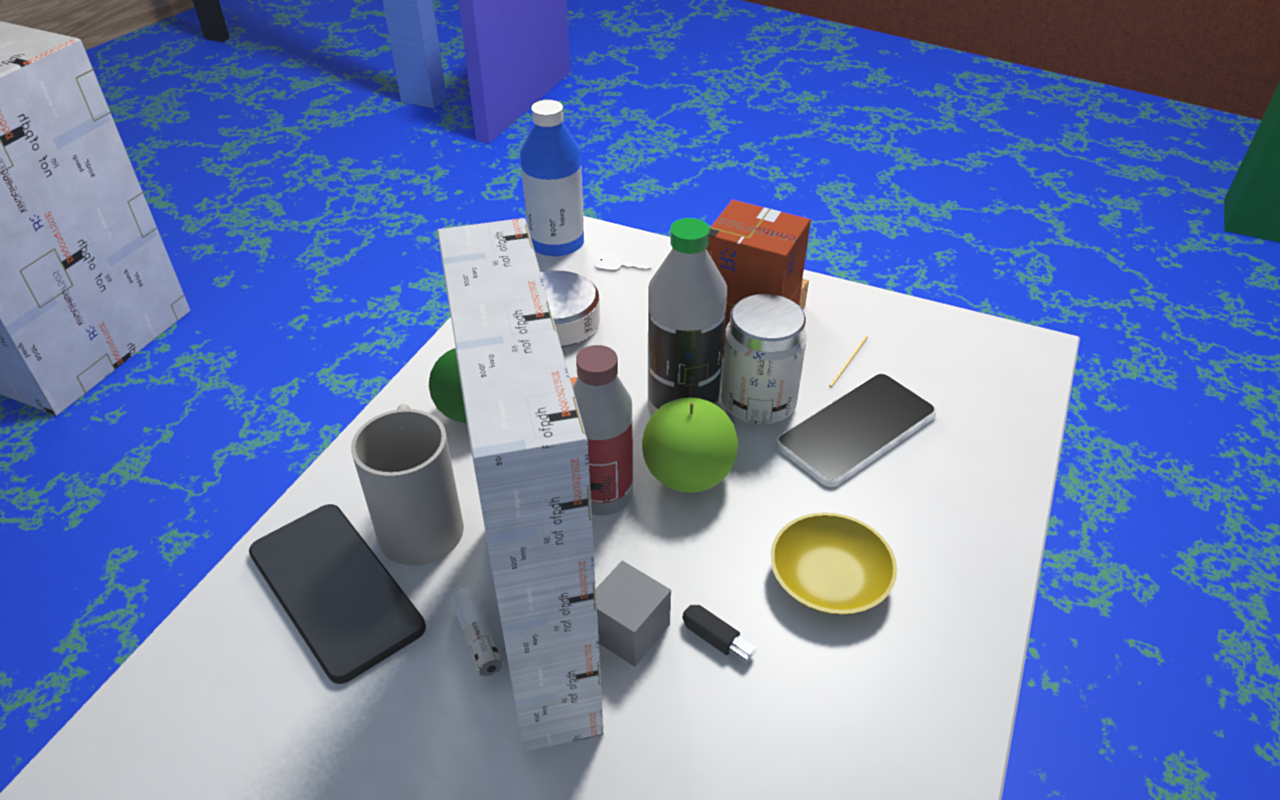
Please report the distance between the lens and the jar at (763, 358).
78.3 centimetres
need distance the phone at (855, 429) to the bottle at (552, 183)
39.4 centimetres
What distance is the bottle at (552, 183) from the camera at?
96.8 centimetres
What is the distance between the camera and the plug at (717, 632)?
66.9 centimetres
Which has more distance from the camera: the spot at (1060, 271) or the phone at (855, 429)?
The spot at (1060, 271)
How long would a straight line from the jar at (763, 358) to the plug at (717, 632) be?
23.1 centimetres
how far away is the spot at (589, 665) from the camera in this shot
56.8 centimetres
